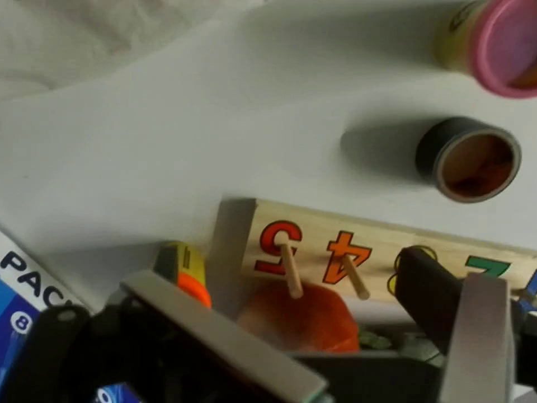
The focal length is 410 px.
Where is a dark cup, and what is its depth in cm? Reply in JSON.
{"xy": [470, 162], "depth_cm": 24.1}
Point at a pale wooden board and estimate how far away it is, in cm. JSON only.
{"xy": [380, 246], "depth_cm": 26.3}
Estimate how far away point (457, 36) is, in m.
0.198
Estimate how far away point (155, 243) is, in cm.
28.0
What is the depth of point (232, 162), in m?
0.256
